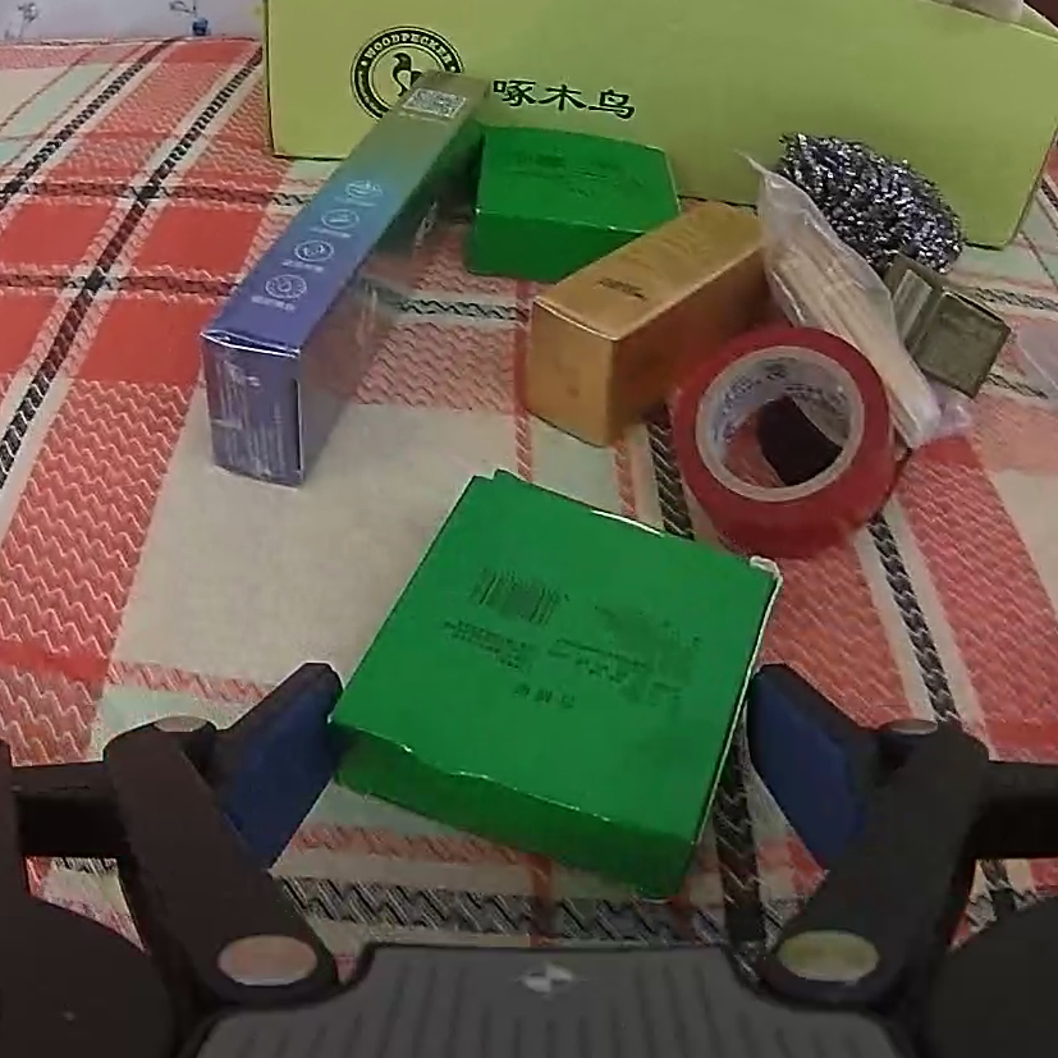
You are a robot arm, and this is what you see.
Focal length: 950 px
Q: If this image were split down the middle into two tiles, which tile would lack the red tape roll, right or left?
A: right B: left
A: B
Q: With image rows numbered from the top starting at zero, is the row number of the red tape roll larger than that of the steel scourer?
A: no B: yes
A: B
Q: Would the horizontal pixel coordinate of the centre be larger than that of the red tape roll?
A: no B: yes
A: A
